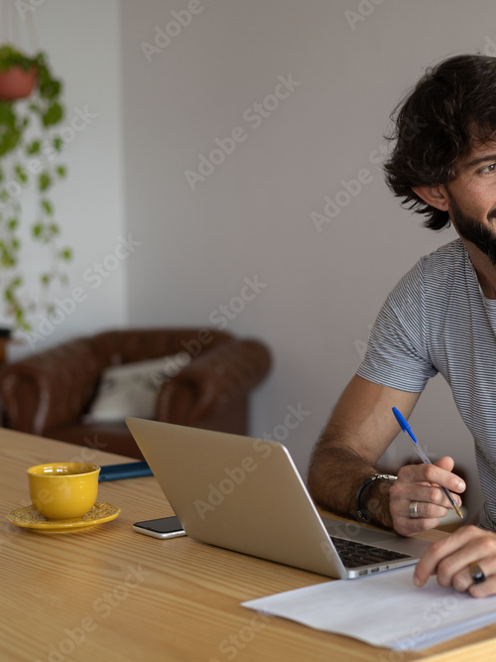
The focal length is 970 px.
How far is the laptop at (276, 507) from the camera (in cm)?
115.0
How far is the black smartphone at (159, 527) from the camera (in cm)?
130.9
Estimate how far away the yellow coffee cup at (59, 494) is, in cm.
133.6
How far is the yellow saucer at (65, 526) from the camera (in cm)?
133.3
